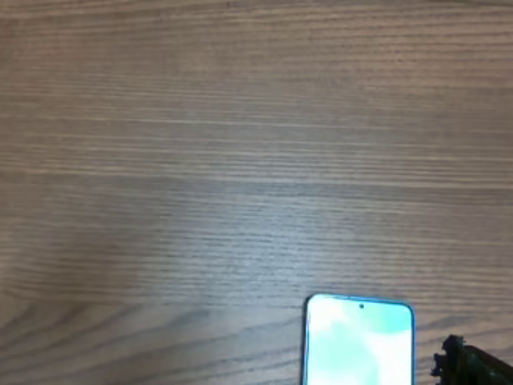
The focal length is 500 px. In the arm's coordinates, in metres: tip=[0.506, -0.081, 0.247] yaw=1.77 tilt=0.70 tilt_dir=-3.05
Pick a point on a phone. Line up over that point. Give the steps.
Phone: at (358, 341)
Spot straight below the gripper: (172, 327)
Error right in the picture ~ 0.126 m
Error up in the picture ~ -0.008 m
Picture right, in the arm's axes = (cos(yaw), sin(yaw)) = (cos(1.77), sin(1.77)) = (-0.198, 0.980)
Picture up, in the arm's axes = (-sin(yaw), cos(yaw)) = (-0.980, -0.198)
Move = error right * picture right + error up * picture up = 0.126 * (-0.198, 0.980) + (-0.008) * (-0.980, -0.198) = (-0.017, 0.125) m
Target = tip + move = (0.506, -0.081) + (-0.017, 0.125) = (0.489, 0.044) m
Distance to move = sqrt((-0.017)**2 + 0.125**2) = 0.126 m
Lined up before the move (within 0.02 m)? 0.126 >= 0.02, so no
